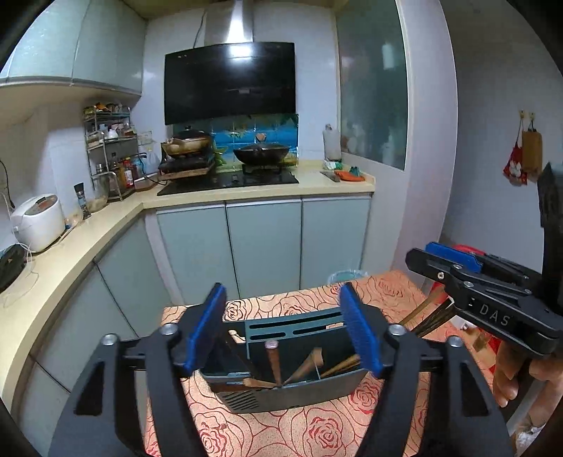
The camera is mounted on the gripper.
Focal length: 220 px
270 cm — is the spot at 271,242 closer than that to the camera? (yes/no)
Yes.
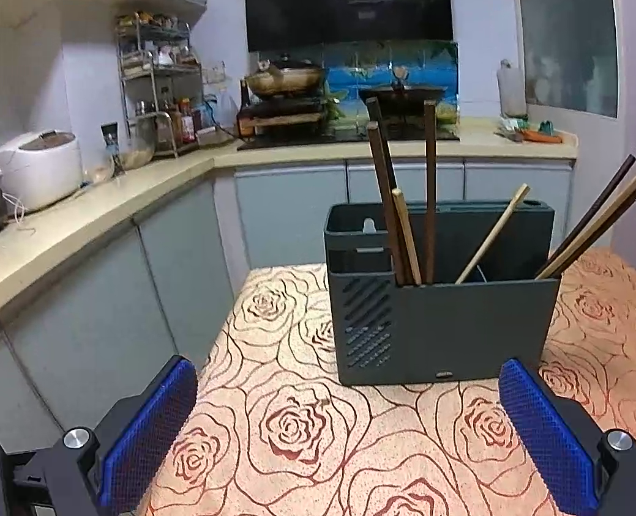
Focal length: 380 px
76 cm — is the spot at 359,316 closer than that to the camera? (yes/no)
Yes.
